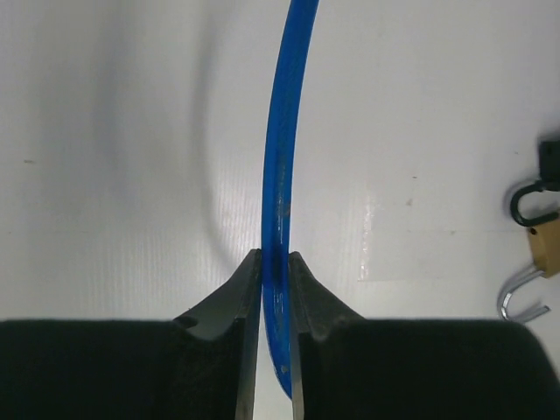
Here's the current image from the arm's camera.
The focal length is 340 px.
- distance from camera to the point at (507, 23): 31.7 centimetres
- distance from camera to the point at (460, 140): 32.2 centimetres
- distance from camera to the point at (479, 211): 34.1 centimetres
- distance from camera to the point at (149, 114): 24.4 centimetres
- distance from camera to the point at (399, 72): 29.4 centimetres
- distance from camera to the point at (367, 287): 31.8 centimetres
